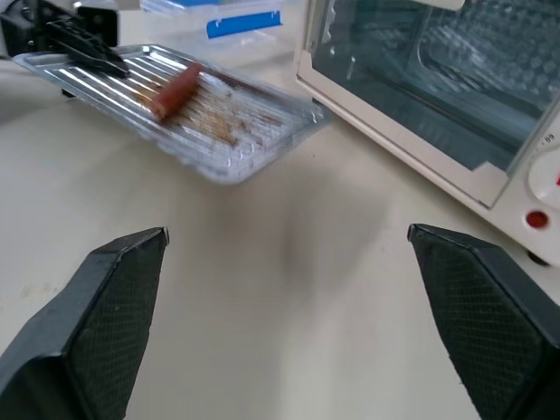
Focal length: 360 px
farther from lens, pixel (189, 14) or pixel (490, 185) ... Pixel (189, 14).
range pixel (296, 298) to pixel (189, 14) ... 39.6 cm.
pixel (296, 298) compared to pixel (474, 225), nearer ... Pixel (296, 298).
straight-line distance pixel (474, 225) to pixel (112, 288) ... 29.9 cm.
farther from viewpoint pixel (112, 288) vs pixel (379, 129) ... Pixel (379, 129).
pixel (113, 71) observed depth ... 28.2 cm.
